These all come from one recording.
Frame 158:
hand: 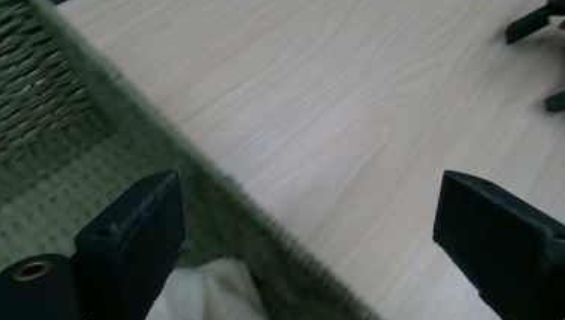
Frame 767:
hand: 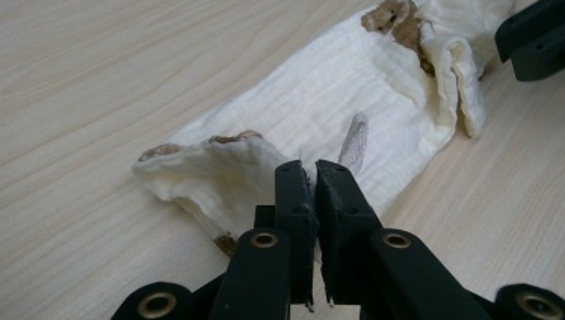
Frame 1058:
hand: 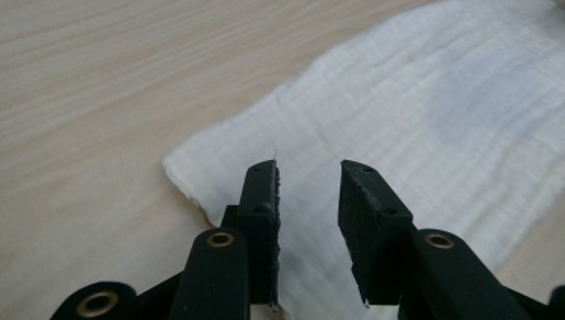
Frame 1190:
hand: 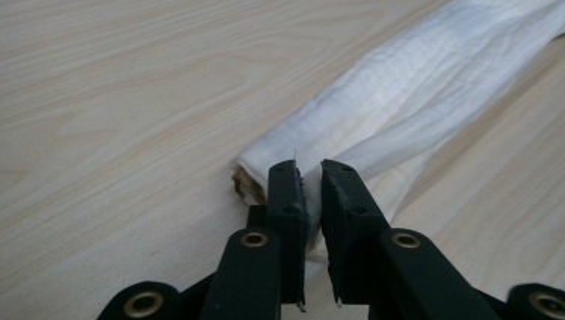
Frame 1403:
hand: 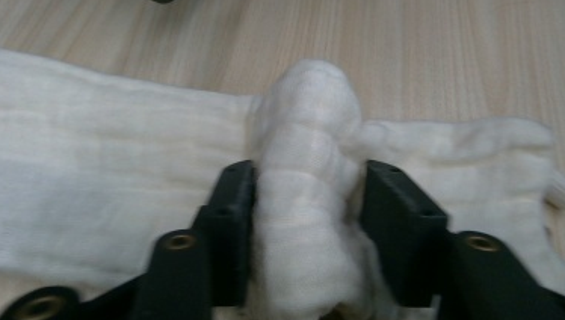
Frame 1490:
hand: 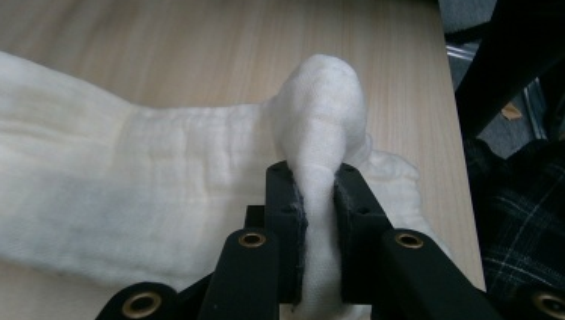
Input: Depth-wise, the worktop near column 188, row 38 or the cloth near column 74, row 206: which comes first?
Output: cloth
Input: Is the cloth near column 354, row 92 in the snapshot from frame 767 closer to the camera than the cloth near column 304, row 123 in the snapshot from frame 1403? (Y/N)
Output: N
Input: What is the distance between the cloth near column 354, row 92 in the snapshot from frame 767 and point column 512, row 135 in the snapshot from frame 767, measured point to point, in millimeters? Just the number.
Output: 110
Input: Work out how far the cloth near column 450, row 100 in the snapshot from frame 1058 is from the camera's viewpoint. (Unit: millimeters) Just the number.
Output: 201
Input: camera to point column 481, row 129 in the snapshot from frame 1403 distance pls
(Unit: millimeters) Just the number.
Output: 105
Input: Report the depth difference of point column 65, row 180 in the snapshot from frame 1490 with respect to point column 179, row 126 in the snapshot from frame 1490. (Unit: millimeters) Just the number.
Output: -33
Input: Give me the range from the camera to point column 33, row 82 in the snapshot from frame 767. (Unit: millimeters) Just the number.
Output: 203
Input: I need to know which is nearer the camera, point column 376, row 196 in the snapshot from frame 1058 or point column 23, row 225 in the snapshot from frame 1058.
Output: point column 376, row 196 in the snapshot from frame 1058
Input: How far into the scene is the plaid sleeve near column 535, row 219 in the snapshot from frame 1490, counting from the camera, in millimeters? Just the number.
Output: 253
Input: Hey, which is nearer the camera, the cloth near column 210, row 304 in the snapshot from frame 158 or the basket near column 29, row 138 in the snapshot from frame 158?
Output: cloth
